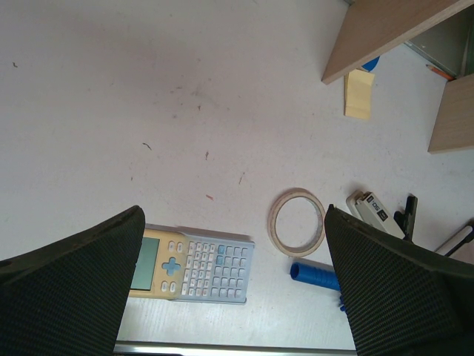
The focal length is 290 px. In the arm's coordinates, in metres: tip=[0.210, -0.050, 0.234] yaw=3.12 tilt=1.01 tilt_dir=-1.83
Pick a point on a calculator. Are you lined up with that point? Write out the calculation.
Calculator: at (181, 266)
Spot straight below the gripper: (170, 206)
Error right in the image ≈ 0.014 m
Error up in the image ≈ -0.071 m
Image right, in the arm's axes = (cos(yaw), sin(yaw)) = (cos(3.12), sin(3.12)) = (-1.000, 0.022)
Image up, in the arm's axes = (-sin(yaw), cos(yaw)) = (-0.022, -1.000)
Move = error right × image right + error up × image up = 0.014 × (-1.000, 0.022) + (-0.071) × (-0.022, -1.000) = (-0.012, 0.071) m
New position = tip + move = (0.210, -0.050) + (-0.012, 0.071) = (0.198, 0.021) m
Length of the move = √((-0.012)² + 0.071²) = 0.072 m
Lined up (within 0.02 m)? 0.072 ≥ 0.02, so no
